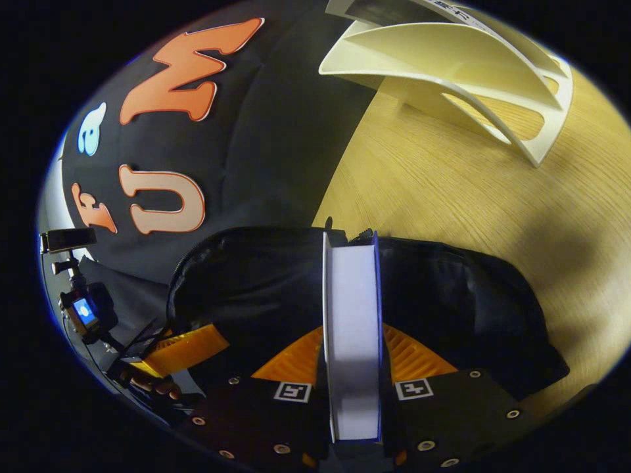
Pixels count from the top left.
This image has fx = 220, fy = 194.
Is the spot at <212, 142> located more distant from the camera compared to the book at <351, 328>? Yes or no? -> yes
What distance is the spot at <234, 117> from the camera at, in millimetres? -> 406 millimeters
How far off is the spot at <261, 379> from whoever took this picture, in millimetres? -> 69 millimeters
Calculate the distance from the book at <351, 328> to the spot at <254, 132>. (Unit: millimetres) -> 527 millimeters
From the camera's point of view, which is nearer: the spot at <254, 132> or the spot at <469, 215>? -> the spot at <469, 215>
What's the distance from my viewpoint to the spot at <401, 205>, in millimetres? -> 305 millimeters
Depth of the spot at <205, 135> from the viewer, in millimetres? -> 417 millimeters
